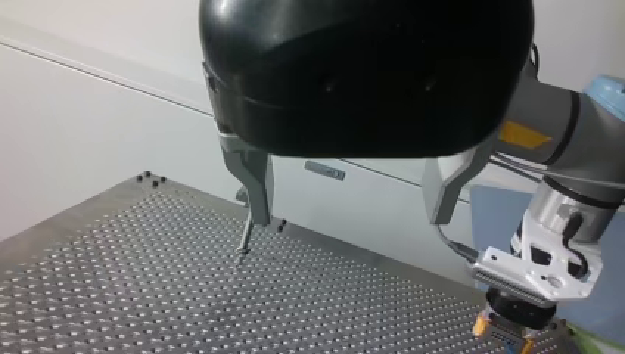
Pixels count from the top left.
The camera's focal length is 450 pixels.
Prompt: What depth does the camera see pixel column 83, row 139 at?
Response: 139.4 cm

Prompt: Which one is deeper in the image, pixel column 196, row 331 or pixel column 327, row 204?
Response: Pixel column 327, row 204

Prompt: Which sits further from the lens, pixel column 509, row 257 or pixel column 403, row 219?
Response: Pixel column 403, row 219

